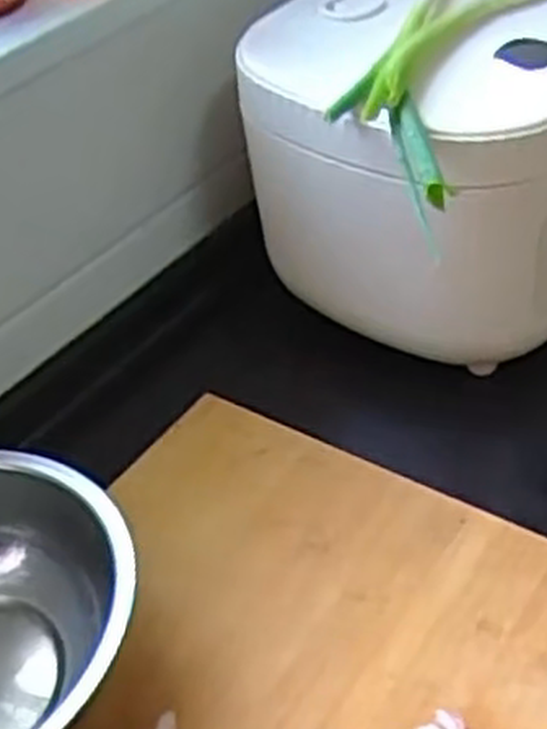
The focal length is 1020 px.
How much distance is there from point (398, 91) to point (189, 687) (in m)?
0.327

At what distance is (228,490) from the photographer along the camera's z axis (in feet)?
2.023

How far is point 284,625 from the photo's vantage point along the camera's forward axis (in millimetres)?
541

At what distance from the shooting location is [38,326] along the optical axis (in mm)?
724

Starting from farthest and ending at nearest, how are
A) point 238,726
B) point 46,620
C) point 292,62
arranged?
point 292,62
point 46,620
point 238,726

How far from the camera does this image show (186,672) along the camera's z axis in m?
0.524

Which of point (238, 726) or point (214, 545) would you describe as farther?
point (214, 545)

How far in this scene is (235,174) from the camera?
2.502 feet

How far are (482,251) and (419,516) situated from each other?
159 mm

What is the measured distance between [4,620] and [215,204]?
0.338 meters

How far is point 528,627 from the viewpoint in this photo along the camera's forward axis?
0.515 metres

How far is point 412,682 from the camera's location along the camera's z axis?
50.1 cm

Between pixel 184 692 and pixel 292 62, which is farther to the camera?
pixel 292 62

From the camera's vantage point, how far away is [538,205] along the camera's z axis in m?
0.569

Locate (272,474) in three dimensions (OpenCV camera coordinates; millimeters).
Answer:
(1, 66, 617)

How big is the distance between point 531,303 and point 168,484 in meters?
0.250

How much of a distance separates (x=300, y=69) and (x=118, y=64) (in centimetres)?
13.6

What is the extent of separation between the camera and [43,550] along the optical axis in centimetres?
56.1

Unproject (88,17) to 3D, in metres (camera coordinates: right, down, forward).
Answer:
(-0.109, -0.209, 0.630)

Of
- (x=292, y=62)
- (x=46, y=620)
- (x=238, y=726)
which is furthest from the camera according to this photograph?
(x=292, y=62)

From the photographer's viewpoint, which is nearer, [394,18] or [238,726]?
[238,726]

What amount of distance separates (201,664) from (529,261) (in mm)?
296

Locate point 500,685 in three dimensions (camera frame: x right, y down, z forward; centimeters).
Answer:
(11.2, 15.8, 49.0)
